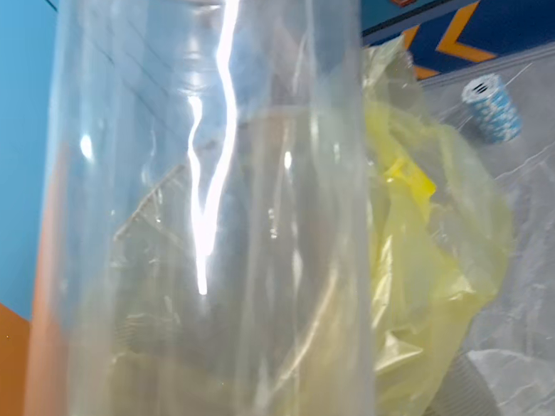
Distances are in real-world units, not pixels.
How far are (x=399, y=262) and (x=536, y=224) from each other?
1.194ft

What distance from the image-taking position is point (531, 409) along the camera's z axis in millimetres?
427

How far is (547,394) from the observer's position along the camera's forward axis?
42.8 centimetres

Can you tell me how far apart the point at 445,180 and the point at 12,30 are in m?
0.522

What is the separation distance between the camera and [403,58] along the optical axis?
316mm

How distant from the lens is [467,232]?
0.225 metres

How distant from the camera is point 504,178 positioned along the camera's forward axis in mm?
585

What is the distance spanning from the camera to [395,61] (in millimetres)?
317

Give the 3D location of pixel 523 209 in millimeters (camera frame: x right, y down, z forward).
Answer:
(244, 2, 547)

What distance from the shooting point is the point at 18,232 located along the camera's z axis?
521 millimetres

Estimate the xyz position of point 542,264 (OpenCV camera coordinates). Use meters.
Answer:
(0.240, 0.051, 0.499)

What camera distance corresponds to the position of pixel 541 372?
44.1 cm

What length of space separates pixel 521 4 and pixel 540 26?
0.141 ft

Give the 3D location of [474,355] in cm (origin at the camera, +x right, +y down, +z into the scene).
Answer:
(17.4, 12.8, 47.7)

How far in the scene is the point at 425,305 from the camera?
0.202 meters
